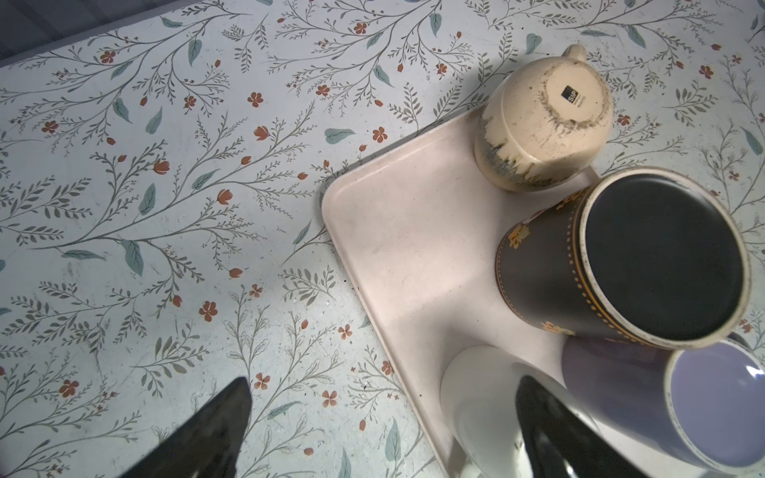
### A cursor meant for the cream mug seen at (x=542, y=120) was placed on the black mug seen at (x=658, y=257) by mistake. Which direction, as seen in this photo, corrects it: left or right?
Left

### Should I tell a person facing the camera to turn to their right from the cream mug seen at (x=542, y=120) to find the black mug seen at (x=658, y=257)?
No

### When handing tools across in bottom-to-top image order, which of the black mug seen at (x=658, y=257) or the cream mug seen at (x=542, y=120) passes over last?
The cream mug

